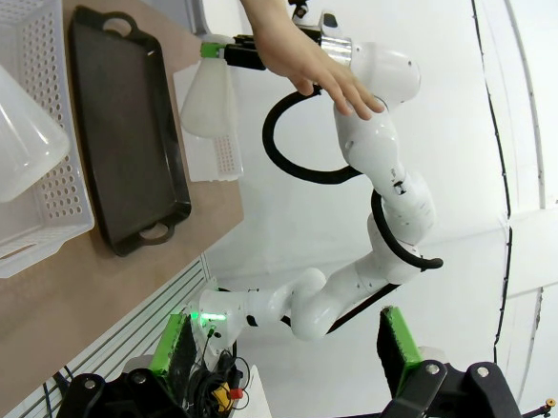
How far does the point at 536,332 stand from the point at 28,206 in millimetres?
2395

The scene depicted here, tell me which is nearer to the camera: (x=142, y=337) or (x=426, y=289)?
(x=142, y=337)

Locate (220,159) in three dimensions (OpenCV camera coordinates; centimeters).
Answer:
(-16.0, -13.7, 93.9)

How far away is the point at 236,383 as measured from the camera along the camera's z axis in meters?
1.15

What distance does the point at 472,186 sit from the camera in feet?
5.09

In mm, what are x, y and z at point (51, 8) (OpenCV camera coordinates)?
(-263, -236, 292)

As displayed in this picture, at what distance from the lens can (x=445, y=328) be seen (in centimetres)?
172.9

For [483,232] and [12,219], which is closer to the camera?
[12,219]

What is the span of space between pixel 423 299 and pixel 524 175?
0.86 m

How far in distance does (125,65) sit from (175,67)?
228 millimetres

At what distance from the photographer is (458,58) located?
4.735 ft

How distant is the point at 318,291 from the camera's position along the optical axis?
984mm

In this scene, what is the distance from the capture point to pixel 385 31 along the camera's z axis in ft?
4.91

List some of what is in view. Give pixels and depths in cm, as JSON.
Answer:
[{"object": "flask", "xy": [8, 134], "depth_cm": 24.2}]

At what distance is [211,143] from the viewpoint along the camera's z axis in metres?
0.80

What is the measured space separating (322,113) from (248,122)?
15.30 inches

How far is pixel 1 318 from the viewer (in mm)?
265

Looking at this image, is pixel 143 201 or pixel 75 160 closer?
pixel 75 160
